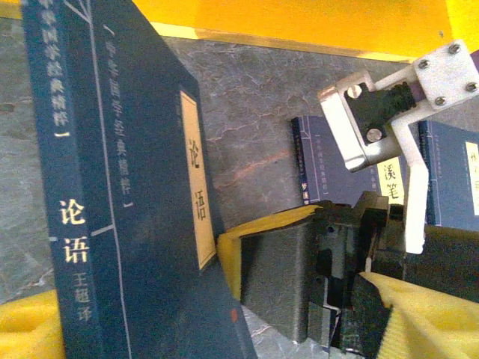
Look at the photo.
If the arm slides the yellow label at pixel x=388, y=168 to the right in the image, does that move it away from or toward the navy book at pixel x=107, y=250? away from
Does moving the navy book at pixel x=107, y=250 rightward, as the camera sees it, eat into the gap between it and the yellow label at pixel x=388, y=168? yes
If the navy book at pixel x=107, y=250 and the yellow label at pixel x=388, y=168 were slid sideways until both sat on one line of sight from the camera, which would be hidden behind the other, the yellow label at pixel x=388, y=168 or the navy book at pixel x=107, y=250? the yellow label
